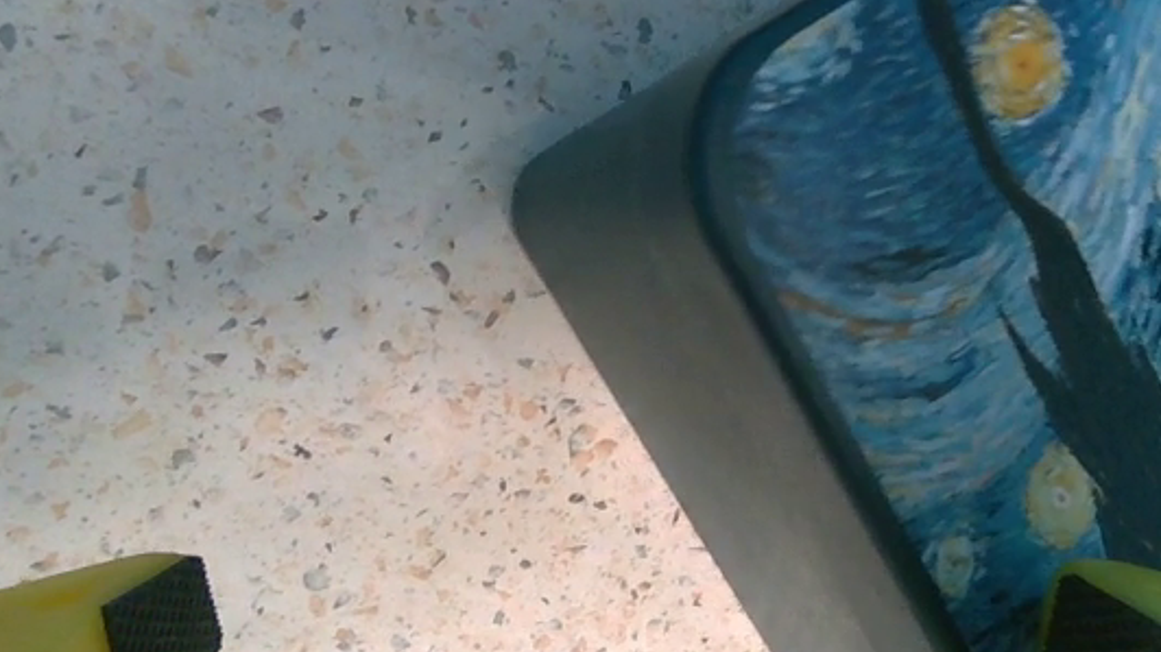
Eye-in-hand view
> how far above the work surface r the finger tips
2.2 inches.
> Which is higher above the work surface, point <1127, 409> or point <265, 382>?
Point <1127, 409>.
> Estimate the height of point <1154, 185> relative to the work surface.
3.0 inches.
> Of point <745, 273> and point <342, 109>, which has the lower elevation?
Point <342, 109>.
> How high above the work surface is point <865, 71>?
2.9 inches.
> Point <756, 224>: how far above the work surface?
2.9 inches.
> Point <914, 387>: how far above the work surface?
2.9 inches.
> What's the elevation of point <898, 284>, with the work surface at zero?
2.9 inches.
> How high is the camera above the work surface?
5.6 inches.
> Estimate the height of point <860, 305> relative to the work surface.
2.9 inches.
